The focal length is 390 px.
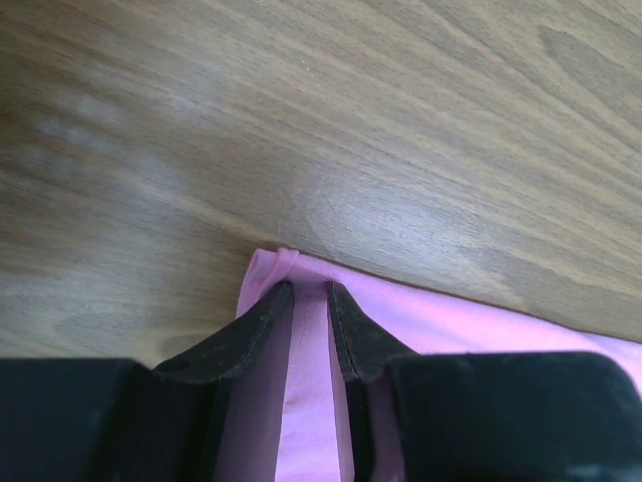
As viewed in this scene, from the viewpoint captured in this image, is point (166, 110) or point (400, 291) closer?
point (166, 110)

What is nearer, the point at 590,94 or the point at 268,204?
the point at 268,204

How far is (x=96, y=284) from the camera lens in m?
0.14

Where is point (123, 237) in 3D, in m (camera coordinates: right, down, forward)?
(-0.070, -0.003, 0.136)

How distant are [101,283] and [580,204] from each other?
0.21 metres

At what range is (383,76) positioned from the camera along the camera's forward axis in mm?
147

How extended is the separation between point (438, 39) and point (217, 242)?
114 millimetres

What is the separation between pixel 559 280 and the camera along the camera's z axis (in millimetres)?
189

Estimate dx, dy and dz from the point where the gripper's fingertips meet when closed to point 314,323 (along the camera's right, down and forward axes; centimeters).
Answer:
(0.2, 1.5, 0.8)

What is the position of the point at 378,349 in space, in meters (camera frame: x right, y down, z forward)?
(0.012, 0.022, 0.082)

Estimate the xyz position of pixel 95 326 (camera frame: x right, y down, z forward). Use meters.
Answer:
(-0.082, 0.029, 0.140)

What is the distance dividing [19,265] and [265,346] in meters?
0.10

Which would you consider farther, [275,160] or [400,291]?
[400,291]

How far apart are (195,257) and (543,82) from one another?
0.16 m

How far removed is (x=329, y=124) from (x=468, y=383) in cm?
12.7

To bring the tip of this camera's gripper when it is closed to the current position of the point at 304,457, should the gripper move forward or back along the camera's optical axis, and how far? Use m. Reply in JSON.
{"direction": "forward", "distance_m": 0.019}

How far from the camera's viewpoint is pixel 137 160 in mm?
132

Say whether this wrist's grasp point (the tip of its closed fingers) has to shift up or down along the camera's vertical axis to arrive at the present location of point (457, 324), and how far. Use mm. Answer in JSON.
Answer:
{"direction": "down", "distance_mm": 19}

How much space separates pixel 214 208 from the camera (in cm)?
14.2

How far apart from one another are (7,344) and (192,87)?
0.11m

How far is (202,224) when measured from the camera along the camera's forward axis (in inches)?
5.58

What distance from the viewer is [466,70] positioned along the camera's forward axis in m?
0.15

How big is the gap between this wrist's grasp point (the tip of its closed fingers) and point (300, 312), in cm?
1.2

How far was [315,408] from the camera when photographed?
6.50 inches

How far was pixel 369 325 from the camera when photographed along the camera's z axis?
9.8cm
